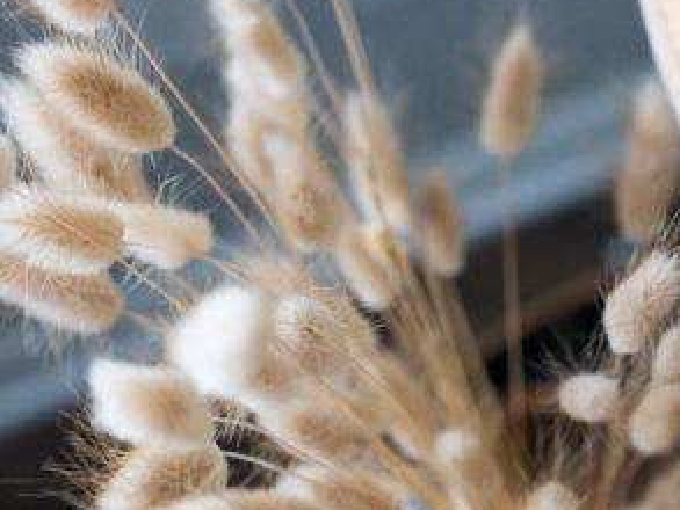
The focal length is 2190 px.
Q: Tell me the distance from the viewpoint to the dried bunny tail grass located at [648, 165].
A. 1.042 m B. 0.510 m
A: B. 0.510 m
